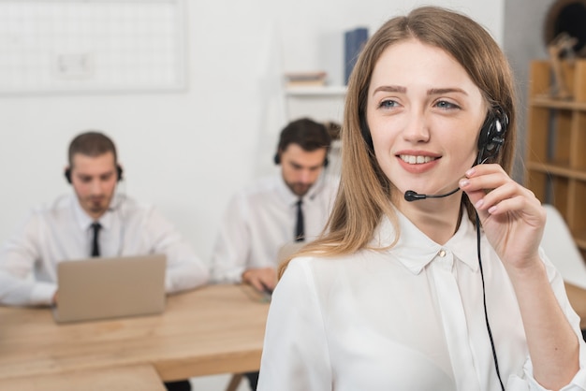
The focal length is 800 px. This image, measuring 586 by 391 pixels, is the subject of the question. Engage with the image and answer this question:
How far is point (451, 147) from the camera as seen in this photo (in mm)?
1230

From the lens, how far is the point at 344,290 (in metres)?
1.25

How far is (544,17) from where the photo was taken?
5035 mm

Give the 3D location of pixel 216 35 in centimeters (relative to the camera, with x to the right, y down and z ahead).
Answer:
(-38, -79, 394)

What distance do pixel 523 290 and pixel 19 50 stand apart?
3047 mm

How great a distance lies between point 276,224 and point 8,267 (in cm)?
113

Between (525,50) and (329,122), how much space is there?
5.50 ft

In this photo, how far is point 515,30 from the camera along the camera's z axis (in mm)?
4980

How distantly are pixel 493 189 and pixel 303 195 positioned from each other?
222cm

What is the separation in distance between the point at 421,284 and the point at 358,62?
0.38m

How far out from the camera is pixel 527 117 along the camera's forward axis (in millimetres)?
4977

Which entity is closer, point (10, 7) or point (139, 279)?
point (139, 279)

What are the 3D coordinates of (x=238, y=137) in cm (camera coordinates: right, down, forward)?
(-28, -29, 404)

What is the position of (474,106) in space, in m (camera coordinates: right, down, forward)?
(0.28, -0.14, 1.25)

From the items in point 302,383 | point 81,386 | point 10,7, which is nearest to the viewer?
point 302,383

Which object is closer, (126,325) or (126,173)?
(126,325)

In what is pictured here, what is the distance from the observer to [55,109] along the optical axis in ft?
12.3

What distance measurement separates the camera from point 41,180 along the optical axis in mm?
3764

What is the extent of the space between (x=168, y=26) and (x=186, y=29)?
0.09 m

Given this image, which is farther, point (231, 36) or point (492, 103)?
point (231, 36)

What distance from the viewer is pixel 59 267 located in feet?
7.84

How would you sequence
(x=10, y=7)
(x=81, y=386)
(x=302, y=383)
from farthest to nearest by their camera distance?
(x=10, y=7) → (x=81, y=386) → (x=302, y=383)

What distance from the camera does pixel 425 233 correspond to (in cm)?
135
